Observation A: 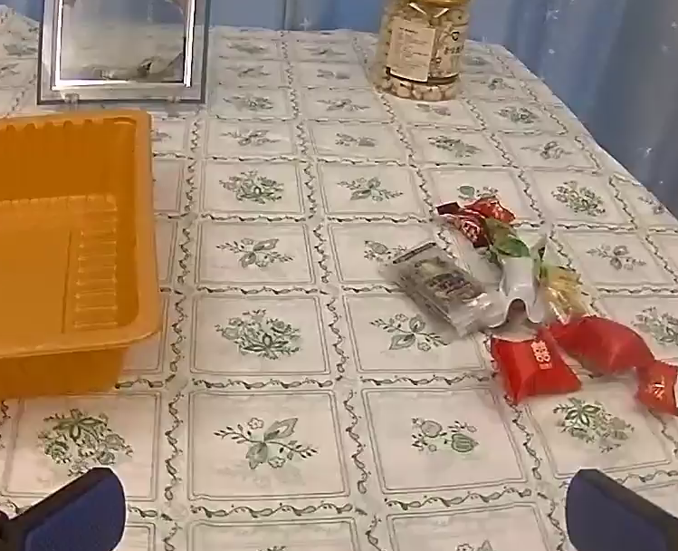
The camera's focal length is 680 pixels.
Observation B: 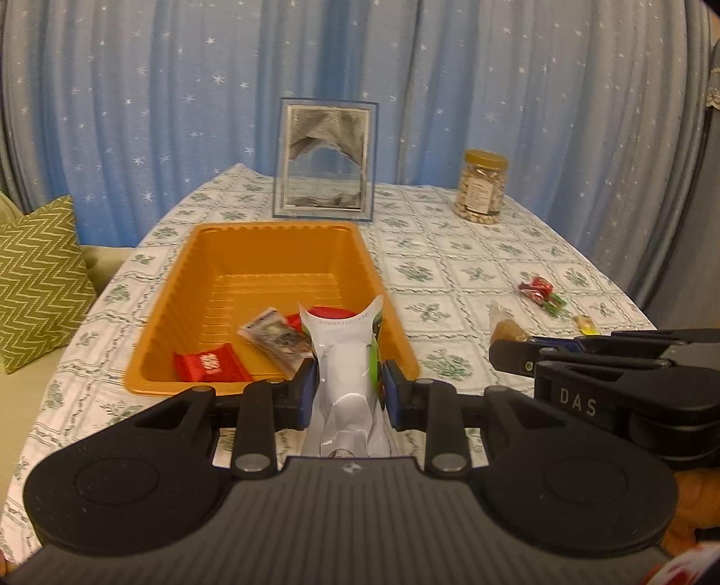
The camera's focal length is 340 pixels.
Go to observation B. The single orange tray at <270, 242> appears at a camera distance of 42.1 cm.
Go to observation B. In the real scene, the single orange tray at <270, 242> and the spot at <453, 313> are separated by 24.6 cm, point to point.
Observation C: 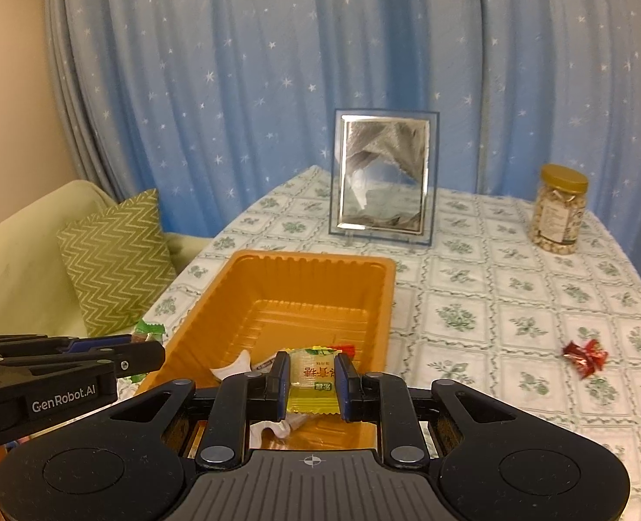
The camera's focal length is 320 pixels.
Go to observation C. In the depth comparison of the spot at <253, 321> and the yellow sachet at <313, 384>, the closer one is the yellow sachet at <313, 384>.
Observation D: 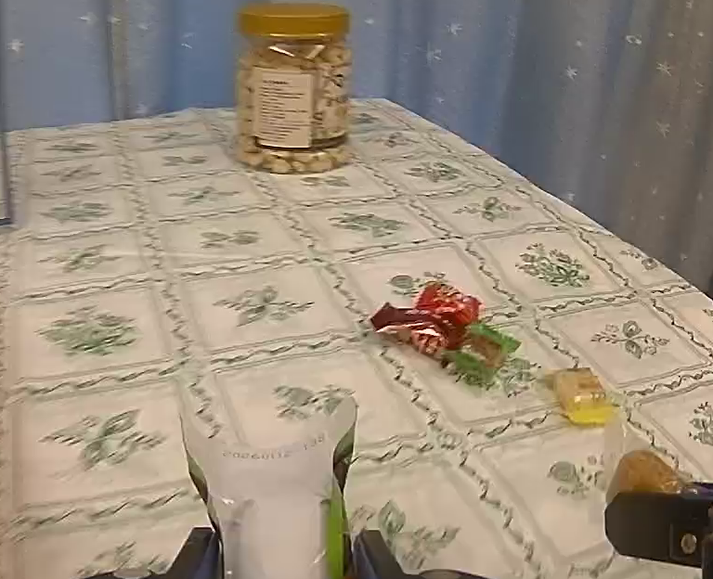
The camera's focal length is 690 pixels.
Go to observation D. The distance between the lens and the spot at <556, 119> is 98.2 cm.
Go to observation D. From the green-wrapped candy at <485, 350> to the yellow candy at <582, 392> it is 5.5 cm.
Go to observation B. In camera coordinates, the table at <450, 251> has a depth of 52.4 cm.
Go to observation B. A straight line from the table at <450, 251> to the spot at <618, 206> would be 104.7 cm long.
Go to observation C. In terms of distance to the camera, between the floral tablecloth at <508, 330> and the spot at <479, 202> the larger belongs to the spot at <479, 202>.
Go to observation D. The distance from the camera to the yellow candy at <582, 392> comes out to 33.1 cm.
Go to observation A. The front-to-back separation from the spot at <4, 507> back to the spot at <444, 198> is 28.4 cm.
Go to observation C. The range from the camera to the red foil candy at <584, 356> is 27.6 cm.
